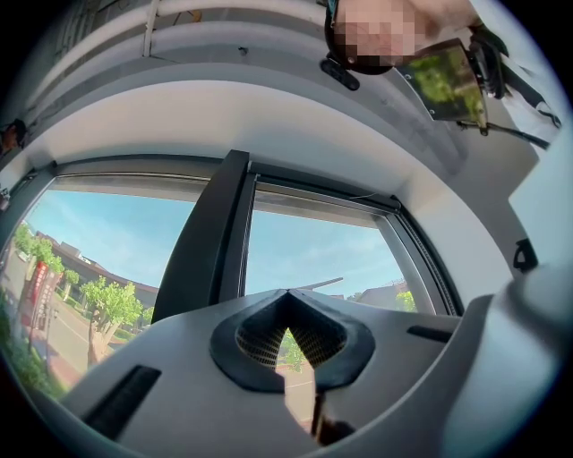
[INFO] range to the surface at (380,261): 63.3 centimetres
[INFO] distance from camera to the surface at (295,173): 47.8 centimetres
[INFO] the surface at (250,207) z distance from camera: 33.0 centimetres
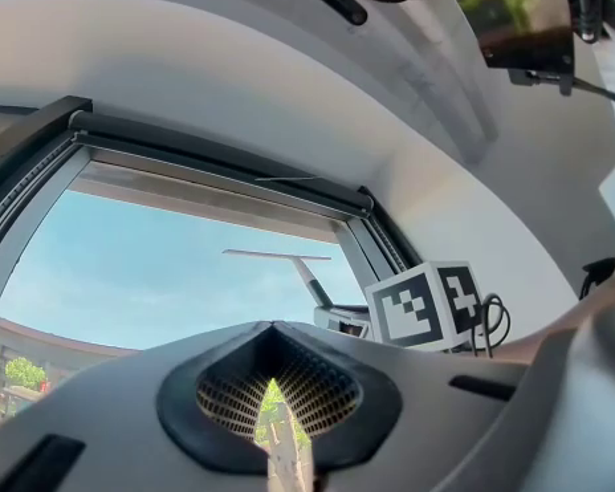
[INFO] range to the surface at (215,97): 34.5 centimetres
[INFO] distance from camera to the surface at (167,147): 29.6 centimetres
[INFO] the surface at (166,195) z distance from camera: 39.1 centimetres
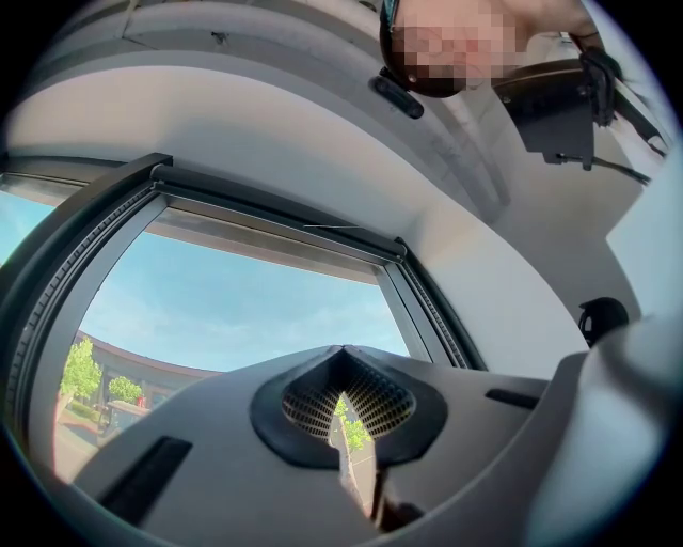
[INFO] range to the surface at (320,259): 56.4 centimetres
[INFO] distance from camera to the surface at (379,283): 66.1 centimetres
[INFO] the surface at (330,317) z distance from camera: 49.3 centimetres
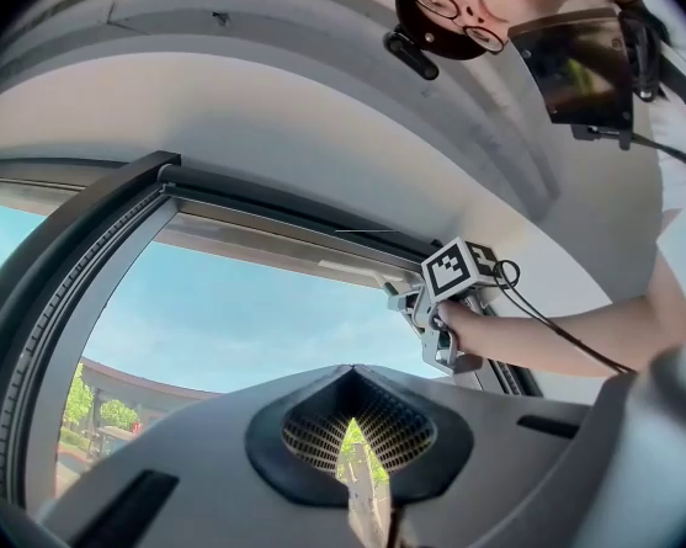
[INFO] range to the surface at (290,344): 41.6 centimetres
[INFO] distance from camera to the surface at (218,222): 40.3 centimetres
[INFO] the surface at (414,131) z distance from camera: 39.6 centimetres
